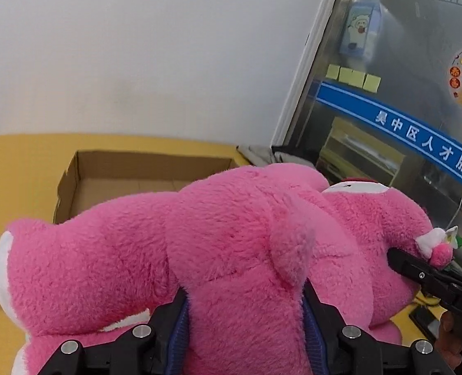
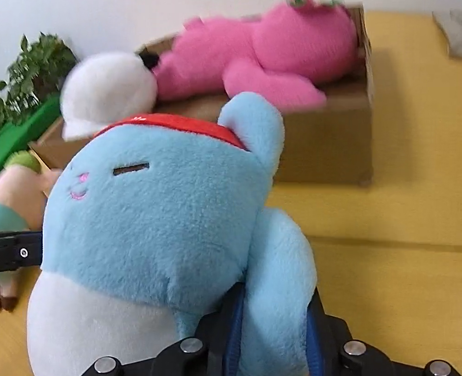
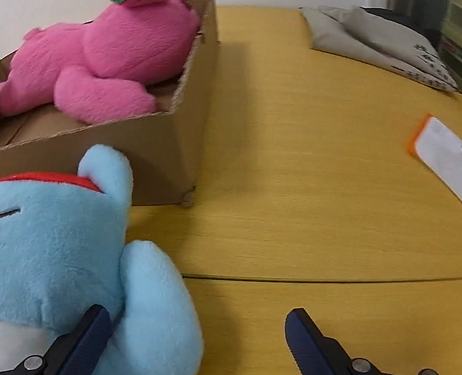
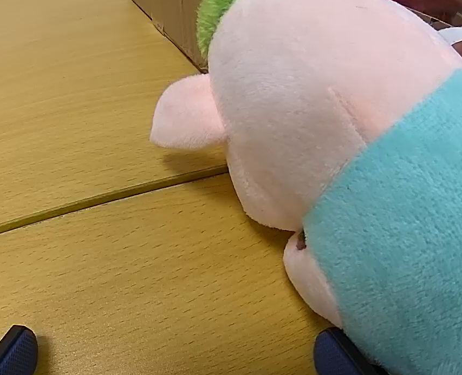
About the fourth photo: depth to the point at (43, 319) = 108 millimeters
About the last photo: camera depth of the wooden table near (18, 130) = 187 millimeters
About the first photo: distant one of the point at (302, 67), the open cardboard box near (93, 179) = The point at (302, 67)
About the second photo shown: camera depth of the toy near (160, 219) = 95 millimeters
